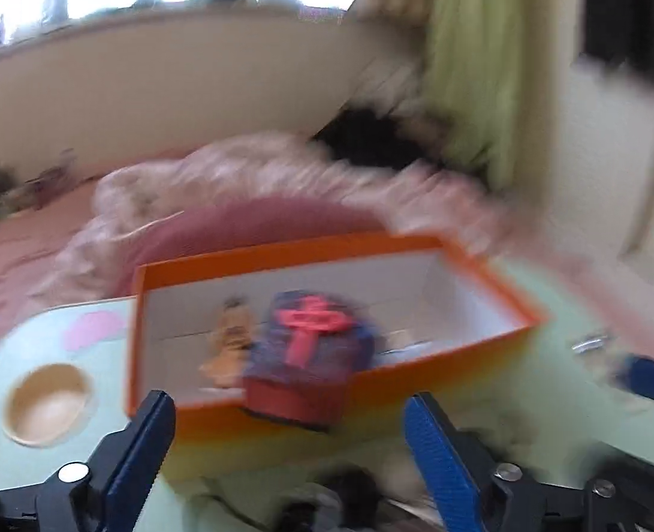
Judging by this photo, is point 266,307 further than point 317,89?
No

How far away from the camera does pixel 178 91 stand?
3.525 feet

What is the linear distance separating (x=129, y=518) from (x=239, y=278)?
0.201 m

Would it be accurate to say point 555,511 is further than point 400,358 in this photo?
No

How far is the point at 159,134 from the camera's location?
1118 millimetres

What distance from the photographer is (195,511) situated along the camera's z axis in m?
0.149

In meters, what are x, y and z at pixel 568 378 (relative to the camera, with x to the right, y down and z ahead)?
(0.205, 0.087, 0.249)

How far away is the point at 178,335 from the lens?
24.4cm

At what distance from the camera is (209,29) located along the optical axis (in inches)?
39.61

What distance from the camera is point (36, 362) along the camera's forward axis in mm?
219

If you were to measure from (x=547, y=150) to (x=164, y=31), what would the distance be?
1.252 m

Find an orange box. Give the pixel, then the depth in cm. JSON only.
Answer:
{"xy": [481, 282], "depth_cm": 26.2}

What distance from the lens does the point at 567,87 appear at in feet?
2.593

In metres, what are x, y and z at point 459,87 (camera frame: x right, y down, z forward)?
(0.431, -0.568, 1.022)

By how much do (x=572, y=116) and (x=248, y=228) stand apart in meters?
0.984

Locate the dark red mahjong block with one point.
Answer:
[305, 360]

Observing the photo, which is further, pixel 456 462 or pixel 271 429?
pixel 271 429

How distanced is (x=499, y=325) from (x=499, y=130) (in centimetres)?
94.1

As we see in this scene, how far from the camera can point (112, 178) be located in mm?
615
